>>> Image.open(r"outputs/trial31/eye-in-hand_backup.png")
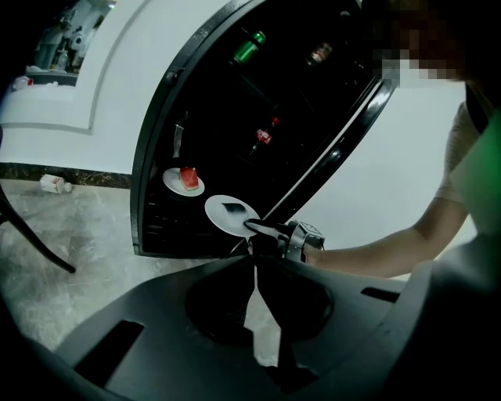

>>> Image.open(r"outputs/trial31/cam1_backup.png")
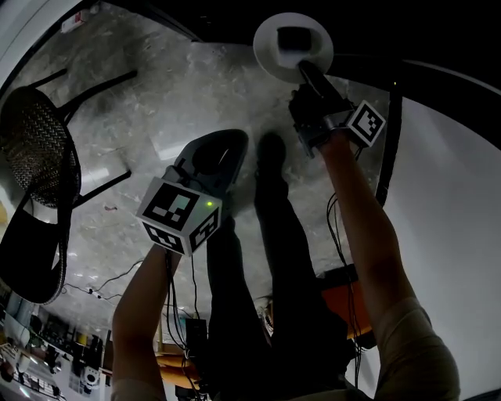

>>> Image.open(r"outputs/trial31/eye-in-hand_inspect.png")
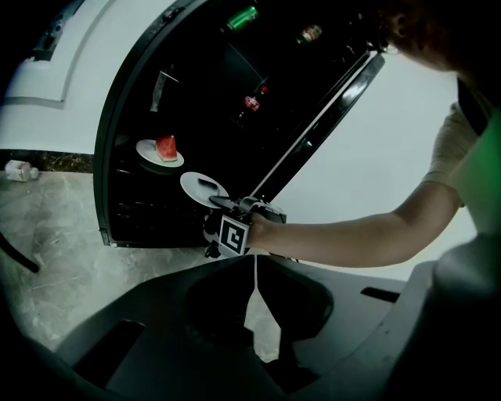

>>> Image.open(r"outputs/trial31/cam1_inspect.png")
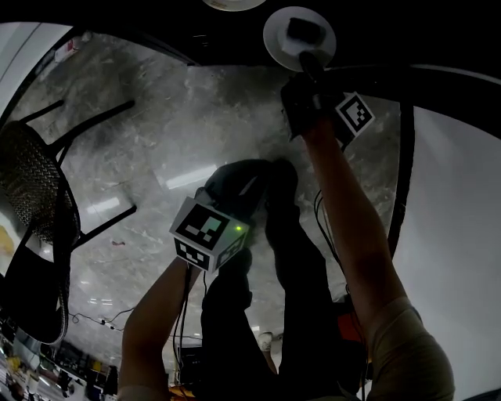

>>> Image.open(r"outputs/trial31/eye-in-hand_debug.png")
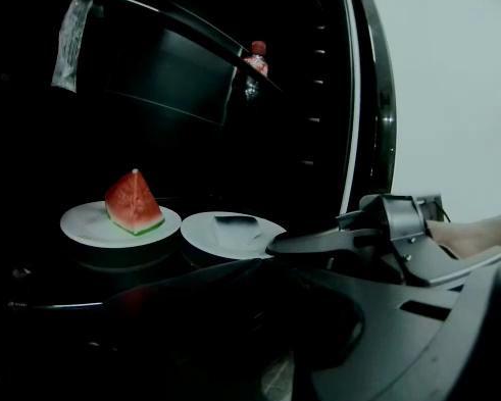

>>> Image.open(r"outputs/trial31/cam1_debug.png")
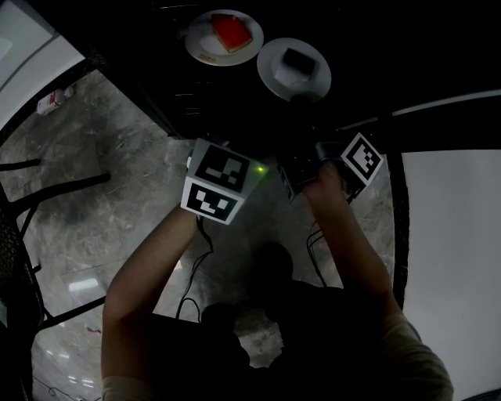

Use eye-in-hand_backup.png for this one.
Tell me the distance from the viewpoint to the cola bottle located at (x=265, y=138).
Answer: Approximately 350 millimeters.
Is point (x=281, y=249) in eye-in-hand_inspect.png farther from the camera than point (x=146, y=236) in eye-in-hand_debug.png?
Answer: Yes.
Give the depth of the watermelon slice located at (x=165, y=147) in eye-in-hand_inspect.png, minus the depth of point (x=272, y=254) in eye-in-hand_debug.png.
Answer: 110 millimeters.
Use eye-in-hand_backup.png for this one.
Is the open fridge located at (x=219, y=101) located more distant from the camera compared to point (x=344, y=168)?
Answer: Yes.
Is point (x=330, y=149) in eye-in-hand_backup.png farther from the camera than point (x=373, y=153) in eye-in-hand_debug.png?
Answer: Yes.
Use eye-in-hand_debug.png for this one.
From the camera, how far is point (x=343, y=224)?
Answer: Approximately 121 millimeters.
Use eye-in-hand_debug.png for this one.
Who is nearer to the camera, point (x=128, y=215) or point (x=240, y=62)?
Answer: Point (x=240, y=62).
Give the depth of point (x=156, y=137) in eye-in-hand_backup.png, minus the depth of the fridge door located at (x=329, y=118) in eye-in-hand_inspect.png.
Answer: -106 millimeters.
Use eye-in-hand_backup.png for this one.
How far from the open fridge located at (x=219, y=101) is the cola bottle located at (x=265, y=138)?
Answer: Approximately 197 millimeters.
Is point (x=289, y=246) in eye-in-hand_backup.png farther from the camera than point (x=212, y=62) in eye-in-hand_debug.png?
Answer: No.
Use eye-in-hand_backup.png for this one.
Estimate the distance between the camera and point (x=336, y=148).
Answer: Approximately 264 millimeters.
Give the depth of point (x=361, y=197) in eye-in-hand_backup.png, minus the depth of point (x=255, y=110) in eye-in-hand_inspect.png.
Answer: -56 millimeters.
